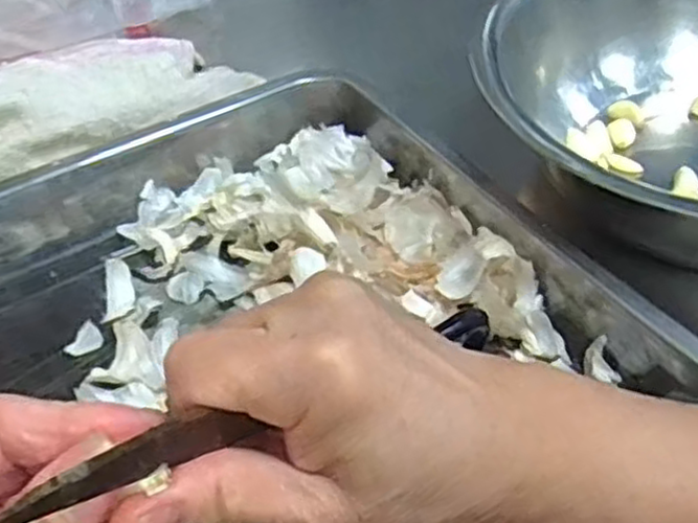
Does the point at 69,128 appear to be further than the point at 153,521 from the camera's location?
Yes

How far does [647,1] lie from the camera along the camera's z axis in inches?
20.08

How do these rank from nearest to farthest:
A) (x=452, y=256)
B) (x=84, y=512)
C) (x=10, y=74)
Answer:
(x=84, y=512) → (x=452, y=256) → (x=10, y=74)

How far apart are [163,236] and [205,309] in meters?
0.053

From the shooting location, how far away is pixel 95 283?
46.0 cm

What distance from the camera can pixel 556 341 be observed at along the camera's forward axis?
393mm

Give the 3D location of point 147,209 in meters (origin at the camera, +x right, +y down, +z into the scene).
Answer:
(-0.117, -0.031, 0.479)

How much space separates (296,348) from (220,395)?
2.3 cm

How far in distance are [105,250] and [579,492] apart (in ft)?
1.079

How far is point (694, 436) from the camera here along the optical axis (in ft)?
0.797

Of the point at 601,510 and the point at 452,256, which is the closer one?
the point at 601,510

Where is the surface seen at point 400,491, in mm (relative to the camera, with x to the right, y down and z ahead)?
(15, 65, 220)

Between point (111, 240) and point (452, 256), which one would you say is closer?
point (452, 256)

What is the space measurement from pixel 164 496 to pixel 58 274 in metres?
0.283

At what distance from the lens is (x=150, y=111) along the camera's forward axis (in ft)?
1.776

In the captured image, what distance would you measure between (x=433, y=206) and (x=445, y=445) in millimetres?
244

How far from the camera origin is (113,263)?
1.484 ft

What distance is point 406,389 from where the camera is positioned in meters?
0.223

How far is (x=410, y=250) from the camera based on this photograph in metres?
0.422

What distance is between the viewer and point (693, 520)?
232 millimetres

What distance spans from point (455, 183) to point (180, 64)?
243 mm

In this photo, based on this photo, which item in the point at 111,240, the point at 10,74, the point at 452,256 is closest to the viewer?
the point at 452,256

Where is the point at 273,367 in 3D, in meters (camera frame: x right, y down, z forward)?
(-0.019, 0.028, 0.212)
